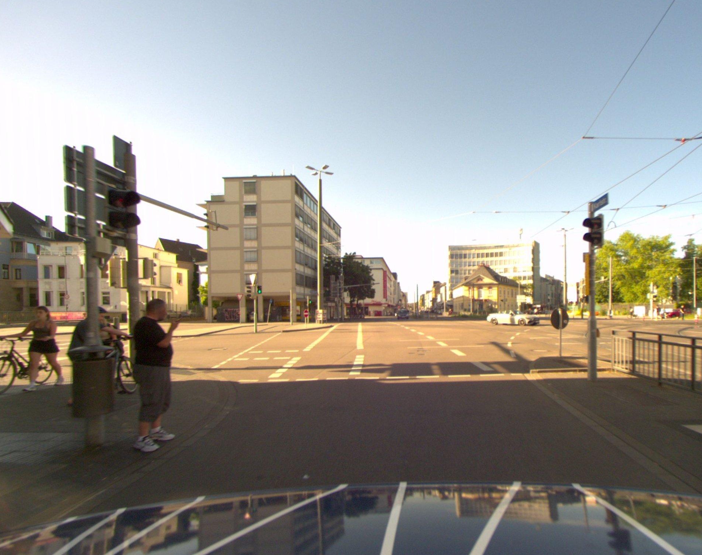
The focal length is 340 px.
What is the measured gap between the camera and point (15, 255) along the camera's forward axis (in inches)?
2310

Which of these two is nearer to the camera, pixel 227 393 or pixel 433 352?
pixel 227 393

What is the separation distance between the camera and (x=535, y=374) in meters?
6.97

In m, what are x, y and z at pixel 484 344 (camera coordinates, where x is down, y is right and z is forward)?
(2.86, 5.78, 13.58)

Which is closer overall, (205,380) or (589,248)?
(589,248)

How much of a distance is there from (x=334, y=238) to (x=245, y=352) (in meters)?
55.4

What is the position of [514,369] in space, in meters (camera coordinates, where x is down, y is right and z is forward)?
(2.39, 4.31, 8.12)

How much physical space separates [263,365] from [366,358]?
3.30 m

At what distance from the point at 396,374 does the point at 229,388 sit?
3929mm

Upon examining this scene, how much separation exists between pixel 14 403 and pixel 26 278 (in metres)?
65.0

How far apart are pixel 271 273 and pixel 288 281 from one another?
2511 mm

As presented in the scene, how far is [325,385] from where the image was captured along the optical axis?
7.54m

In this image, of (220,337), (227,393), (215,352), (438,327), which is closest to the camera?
(227,393)

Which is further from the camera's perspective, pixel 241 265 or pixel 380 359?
pixel 241 265

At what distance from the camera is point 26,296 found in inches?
2273

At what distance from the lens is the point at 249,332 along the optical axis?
24381 mm

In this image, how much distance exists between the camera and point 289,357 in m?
12.6

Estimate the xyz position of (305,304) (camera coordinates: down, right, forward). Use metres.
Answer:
(4.11, -6.25, 50.23)

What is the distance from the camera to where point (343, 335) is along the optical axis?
2050 centimetres

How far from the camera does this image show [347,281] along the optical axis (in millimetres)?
56116

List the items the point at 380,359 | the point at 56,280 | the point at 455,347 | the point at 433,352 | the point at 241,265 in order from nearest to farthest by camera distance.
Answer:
the point at 380,359 < the point at 433,352 < the point at 455,347 < the point at 241,265 < the point at 56,280

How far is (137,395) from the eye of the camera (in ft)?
13.4

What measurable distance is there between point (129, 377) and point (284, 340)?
14.9m
